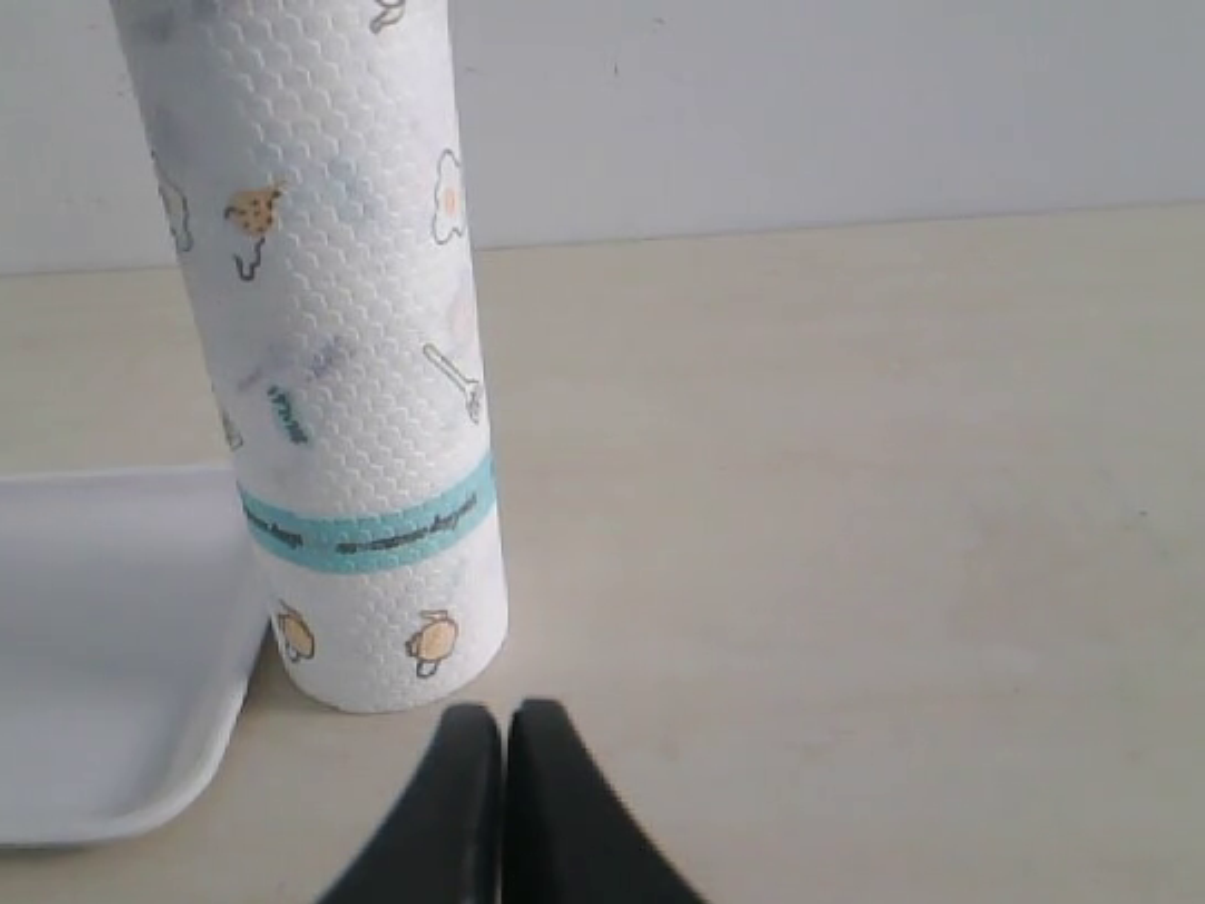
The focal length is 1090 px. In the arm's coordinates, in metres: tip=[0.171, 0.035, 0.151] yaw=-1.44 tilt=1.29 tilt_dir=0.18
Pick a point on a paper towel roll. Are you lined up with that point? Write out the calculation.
Paper towel roll: pixel (299, 116)
Going straight down, the gripper lands: below the picture
Gap right in the picture ≈ -0.047 m
Gap up in the picture ≈ 0.182 m
Picture right, in the arm's axes = (cos(yaw), sin(yaw)) = (cos(-1.44), sin(-1.44)) = (0.130, -0.991)
Picture up, in the arm's axes = (-sin(yaw), cos(yaw)) = (0.991, 0.130)
Move = gap right · picture right + gap up · picture up = -0.047 · (0.130, -0.991) + 0.182 · (0.991, 0.130) = (0.174, 0.070) m
Goal = tip + move = (0.171, 0.035) + (0.174, 0.070) = (0.345, 0.105) m
Distance to move = √(0.174² + 0.070²) = 0.188 m
Lined up (within 0.02 m)? 0.188 ≥ 0.02, so no
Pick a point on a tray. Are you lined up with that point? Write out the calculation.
Tray: pixel (32, 646)
Going straight down, the gripper lands: below the picture
Gap right in the picture ≈ -0.198 m
Gap up in the picture ≈ 0.215 m
Picture right, in the arm's axes = (cos(yaw), sin(yaw)) = (cos(-1.44), sin(-1.44)) = (0.130, -0.991)
Picture up, in the arm's axes = (-sin(yaw), cos(yaw)) = (0.991, 0.130)
Move = gap right · picture right + gap up · picture up = -0.198 · (0.130, -0.991) + 0.215 · (0.991, 0.130) = (0.187, 0.224) m
Goal = tip + move = (0.171, 0.035) + (0.187, 0.224) = (0.358, 0.259) m
Distance to move = √(0.187² + 0.224²) = 0.292 m
Lined up (within 0.02 m)? 0.292 ≥ 0.02, so no
